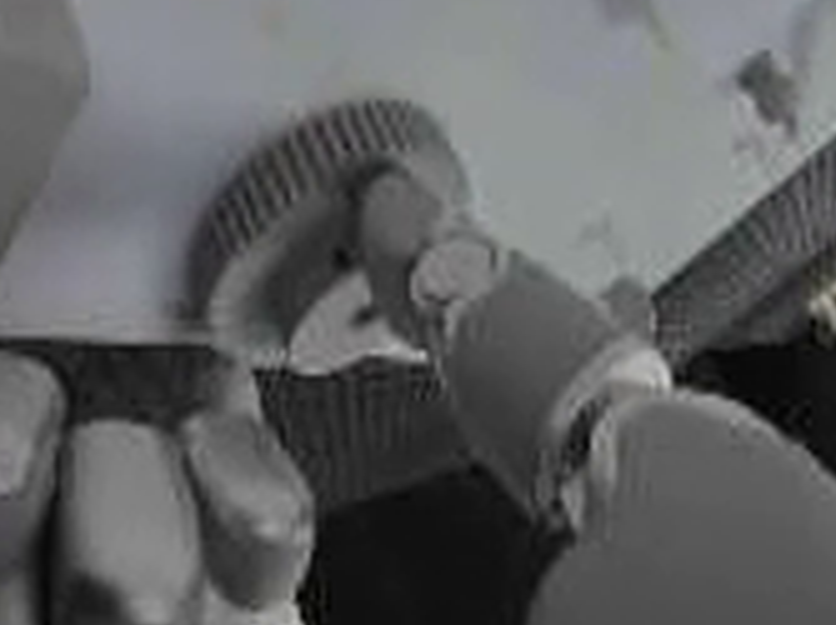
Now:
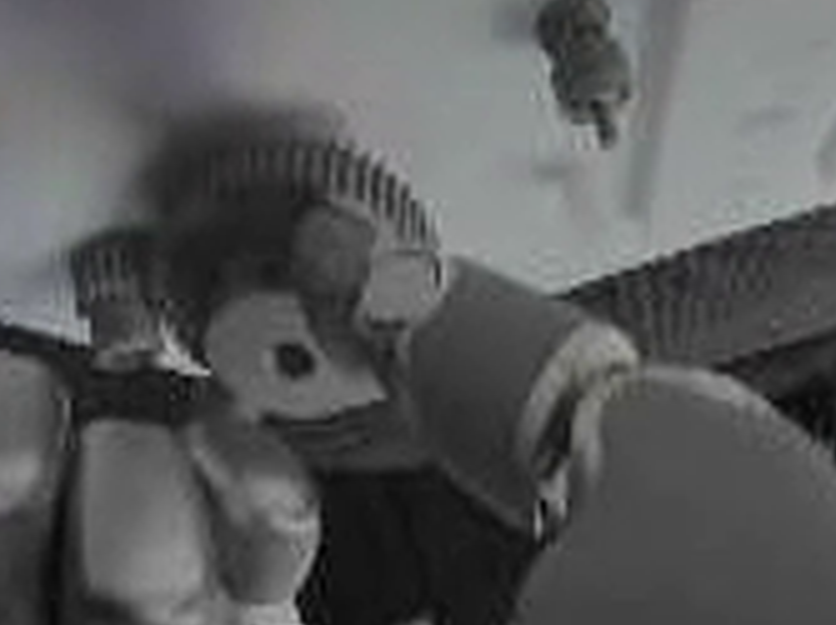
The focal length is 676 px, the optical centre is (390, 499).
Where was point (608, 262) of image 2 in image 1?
[779, 176]
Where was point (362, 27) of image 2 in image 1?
[666, 116]
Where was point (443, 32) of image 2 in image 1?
[700, 101]
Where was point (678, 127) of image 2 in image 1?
[818, 87]
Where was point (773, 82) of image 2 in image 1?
out of view
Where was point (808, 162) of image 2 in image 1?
out of view
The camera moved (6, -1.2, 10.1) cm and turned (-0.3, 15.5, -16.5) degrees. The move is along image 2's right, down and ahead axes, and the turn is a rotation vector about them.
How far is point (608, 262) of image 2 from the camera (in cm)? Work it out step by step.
Same point in image 1: (779, 176)
Lens distortion: too large to triangulate
Depth by eye ≈ 24.3 cm
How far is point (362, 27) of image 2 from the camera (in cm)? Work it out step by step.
Same point in image 1: (666, 116)
Lens distortion: too large to triangulate
Depth by eye ≈ 10.0 cm
